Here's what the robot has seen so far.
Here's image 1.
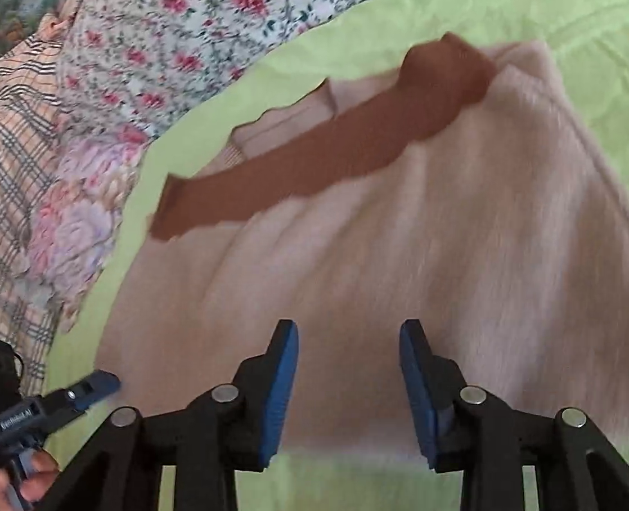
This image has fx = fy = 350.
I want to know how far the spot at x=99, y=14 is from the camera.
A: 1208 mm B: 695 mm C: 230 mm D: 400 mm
D
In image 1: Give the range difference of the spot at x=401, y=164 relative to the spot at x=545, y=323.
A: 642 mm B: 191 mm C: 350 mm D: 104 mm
D
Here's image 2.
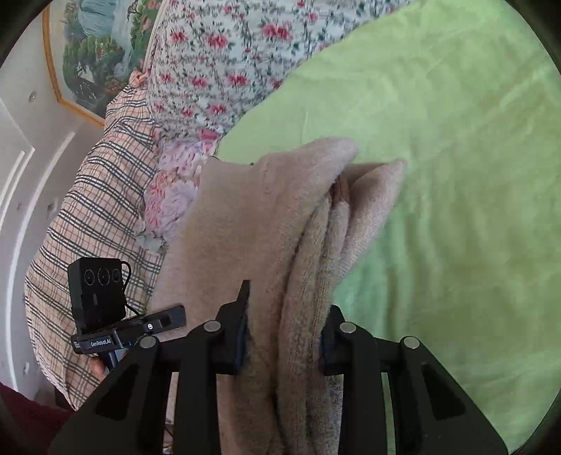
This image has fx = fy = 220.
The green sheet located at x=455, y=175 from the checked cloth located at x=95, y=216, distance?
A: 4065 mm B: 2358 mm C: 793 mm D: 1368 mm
C
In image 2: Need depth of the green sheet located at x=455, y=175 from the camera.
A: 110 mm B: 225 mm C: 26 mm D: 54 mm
A
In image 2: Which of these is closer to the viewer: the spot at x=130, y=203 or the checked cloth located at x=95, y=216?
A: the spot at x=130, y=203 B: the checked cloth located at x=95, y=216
B
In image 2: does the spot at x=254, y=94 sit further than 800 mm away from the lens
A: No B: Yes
A
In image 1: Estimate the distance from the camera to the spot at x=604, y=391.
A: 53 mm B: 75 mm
B
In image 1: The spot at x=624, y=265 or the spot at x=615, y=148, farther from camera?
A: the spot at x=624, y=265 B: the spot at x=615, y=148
B
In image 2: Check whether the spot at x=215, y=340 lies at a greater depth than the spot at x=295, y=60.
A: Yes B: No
B
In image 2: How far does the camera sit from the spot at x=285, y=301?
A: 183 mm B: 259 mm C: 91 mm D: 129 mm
C
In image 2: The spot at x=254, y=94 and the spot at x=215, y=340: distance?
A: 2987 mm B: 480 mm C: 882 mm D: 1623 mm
B
